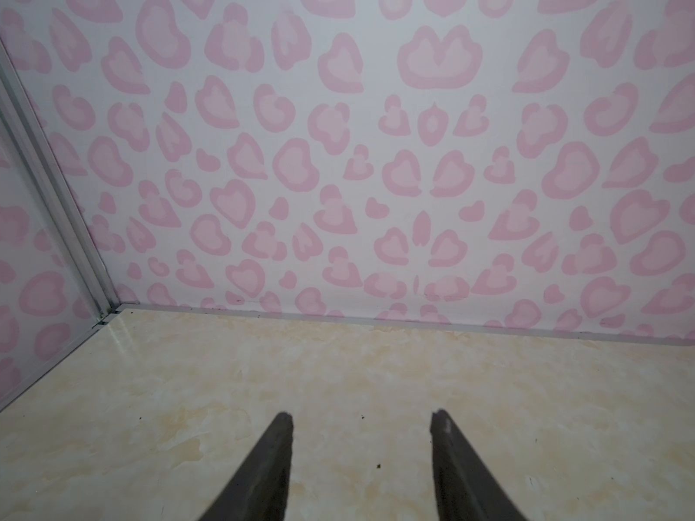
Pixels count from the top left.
> Work out how far the point at (633, 223) is from the camera's viewpoint. Use m.
0.407
> how far away is the point at (491, 350) from the camera in this shot
Use m.
0.447
> The point at (236, 308) from the point at (203, 114), distance? Use m.
0.318
> Can you tell how far the point at (216, 279) is from the camera? Use m.
0.555
